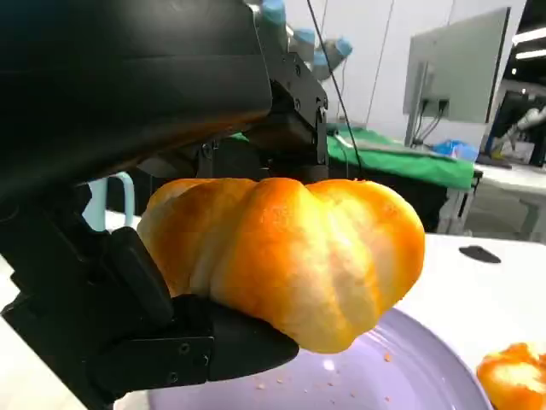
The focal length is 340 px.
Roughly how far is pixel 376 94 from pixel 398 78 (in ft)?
0.543

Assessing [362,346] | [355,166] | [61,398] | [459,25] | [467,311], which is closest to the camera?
[61,398]

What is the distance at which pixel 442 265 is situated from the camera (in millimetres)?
461

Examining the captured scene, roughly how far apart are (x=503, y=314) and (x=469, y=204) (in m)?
0.657

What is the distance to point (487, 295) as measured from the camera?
388mm

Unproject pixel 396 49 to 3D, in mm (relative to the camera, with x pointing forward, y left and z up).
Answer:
(2021, -719, 955)

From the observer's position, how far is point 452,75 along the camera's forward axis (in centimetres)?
130.8

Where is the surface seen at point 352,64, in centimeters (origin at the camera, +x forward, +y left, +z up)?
(202.2, -45.5, 85.9)

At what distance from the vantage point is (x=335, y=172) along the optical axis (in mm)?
846

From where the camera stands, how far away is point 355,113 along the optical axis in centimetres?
212.5

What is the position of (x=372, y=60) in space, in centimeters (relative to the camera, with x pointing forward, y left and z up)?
(202.1, -57.4, 88.6)

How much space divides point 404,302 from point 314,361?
0.150m

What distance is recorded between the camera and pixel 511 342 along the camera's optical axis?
11.82 inches

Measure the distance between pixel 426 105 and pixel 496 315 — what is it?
1.330 metres

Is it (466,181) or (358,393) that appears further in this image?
(466,181)

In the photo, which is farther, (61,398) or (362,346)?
(362,346)

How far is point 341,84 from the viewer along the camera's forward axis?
205.8 cm

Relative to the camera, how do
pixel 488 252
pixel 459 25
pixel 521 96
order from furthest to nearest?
pixel 521 96 → pixel 459 25 → pixel 488 252

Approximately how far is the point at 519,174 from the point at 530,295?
3.304 feet

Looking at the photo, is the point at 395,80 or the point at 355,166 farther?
the point at 395,80

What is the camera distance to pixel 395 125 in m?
2.186

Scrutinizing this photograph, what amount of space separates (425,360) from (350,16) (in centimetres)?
209.8

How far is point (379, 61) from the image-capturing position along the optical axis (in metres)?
2.031
